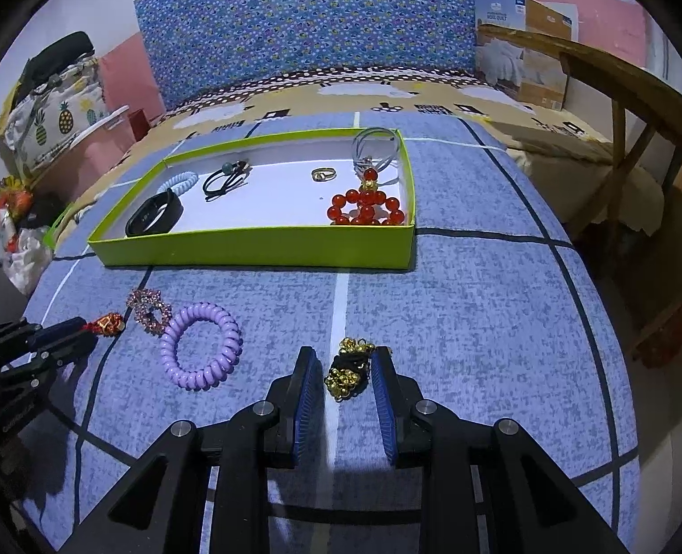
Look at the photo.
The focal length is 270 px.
Which of pixel (291, 448) and pixel (399, 383) is at the front, depth-wise?
Pixel (291, 448).

How much farther into the scene does pixel (181, 380) lie than pixel (298, 510)? In millimeters, please.
37 mm.

depth of pixel (191, 188)
In millimeters, please.
258 mm.

What is the depth value of pixel (187, 323)? In millimeters, please.
145 mm.

What's the distance from my viewpoint to pixel (157, 266)? In millimeters, please.
182 mm.

